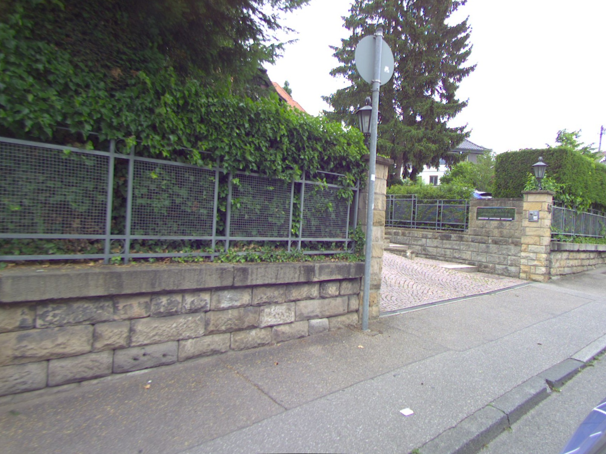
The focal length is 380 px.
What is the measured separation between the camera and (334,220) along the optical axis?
4777 mm

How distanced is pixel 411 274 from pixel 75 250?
6.53m

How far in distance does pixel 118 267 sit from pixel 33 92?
4.40ft

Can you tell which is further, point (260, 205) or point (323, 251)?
point (323, 251)

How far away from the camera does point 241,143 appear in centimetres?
377

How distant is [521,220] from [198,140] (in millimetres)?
8706

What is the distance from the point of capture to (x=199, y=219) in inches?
144

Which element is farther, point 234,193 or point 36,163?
point 234,193

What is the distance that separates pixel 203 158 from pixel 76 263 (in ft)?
4.59

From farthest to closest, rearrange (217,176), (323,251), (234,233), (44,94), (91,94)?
1. (323,251)
2. (234,233)
3. (217,176)
4. (91,94)
5. (44,94)

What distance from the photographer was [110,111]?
9.88 feet

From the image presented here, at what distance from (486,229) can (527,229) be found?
1294mm

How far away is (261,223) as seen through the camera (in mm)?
4149

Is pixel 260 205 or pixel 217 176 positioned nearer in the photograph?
pixel 217 176

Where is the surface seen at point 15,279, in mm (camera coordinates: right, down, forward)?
(-1913, 333, 2505)

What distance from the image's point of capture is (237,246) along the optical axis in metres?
3.89

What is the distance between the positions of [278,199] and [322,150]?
0.84 meters

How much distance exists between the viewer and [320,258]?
4.45 m

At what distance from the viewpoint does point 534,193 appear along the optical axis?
9.13 metres

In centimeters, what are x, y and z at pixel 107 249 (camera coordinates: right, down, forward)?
(-158, 17, 304)

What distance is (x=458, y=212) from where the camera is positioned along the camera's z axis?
10.9 meters

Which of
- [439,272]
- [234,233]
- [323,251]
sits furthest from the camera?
[439,272]

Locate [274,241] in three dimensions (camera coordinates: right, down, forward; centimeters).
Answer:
(-32, 16, 420)
